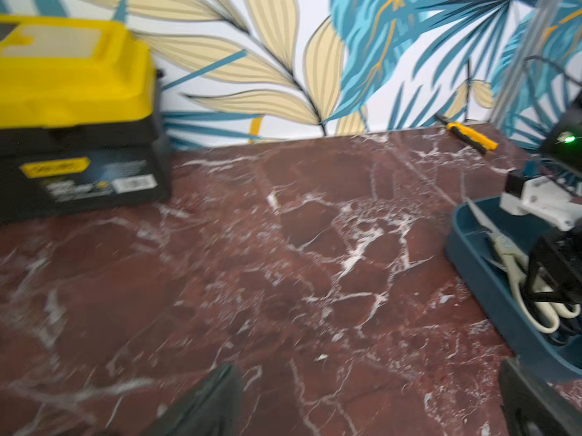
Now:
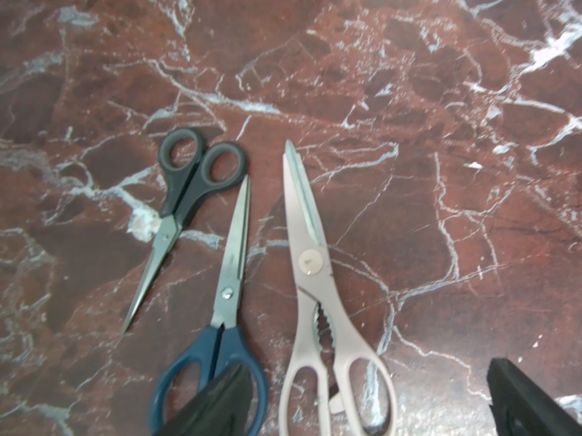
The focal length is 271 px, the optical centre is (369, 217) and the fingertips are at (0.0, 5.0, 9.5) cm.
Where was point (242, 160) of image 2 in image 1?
out of view
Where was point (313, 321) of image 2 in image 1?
out of view
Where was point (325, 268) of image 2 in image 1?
out of view
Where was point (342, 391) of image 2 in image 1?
out of view
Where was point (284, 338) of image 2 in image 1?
out of view
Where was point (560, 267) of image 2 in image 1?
[400, 410]
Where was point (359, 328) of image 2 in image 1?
out of view
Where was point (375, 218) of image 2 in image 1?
out of view
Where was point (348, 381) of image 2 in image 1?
out of view
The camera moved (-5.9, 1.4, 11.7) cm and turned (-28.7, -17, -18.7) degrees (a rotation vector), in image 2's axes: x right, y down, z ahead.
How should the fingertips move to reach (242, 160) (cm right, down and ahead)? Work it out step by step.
Match in image 1: out of view, so can't triangulate
Estimated depth ≈ 19.9 cm
Right of the camera ≈ -9.3 cm
Down from the camera ≈ -3.9 cm
From the fingertips = (right, down, depth) - fingertips = (-9.3, -3.9, 19.9) - (0.0, 5.0, 9.5) = (-9.3, -8.9, 10.4) cm
Would closing now pinch that exact spot? no
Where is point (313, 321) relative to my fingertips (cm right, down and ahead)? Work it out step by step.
Match in image 1: out of view, so can't triangulate
Estimated depth ≈ 18.3 cm
Right of the camera ≈ -3.8 cm
Down from the camera ≈ 6.6 cm
From the fingertips = (right, down, depth) - fingertips = (-3.8, 6.6, 18.3) - (0.0, 5.0, 9.5) = (-3.8, 1.6, 8.8) cm
Would closing now pinch that exact spot? no
